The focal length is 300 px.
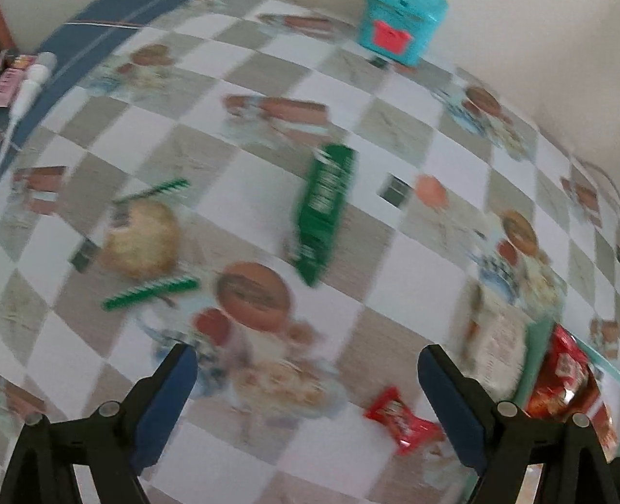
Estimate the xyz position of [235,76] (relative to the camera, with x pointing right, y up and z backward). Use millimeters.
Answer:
(-69, 168, -242)

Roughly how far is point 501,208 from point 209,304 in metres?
0.26

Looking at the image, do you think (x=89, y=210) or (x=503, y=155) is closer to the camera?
(x=89, y=210)

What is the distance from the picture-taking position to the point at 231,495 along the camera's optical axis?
0.455 feet

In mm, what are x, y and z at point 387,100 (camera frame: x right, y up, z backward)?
(74, 146, -254)

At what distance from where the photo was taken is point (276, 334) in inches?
6.99

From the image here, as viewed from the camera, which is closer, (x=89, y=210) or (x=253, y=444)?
(x=253, y=444)

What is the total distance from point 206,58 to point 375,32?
0.18 metres

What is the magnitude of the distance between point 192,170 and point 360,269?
14.2cm

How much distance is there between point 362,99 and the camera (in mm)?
249

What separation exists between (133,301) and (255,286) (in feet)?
0.26

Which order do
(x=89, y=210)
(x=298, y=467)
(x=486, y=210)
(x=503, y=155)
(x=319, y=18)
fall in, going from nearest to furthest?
(x=298, y=467)
(x=89, y=210)
(x=486, y=210)
(x=503, y=155)
(x=319, y=18)

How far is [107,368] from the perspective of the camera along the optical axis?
154 mm

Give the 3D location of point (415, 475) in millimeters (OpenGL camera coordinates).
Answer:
(75, -156, -156)

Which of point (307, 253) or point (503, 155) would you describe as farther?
point (503, 155)

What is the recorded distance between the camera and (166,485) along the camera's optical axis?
133 mm

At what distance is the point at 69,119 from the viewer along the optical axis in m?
0.21

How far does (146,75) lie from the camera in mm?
234

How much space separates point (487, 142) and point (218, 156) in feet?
0.86

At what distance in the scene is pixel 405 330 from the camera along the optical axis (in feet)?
0.62

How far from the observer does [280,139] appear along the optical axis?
22.2cm

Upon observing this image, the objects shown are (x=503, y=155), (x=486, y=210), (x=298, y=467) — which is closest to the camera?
(x=298, y=467)

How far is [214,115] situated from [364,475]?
295 millimetres
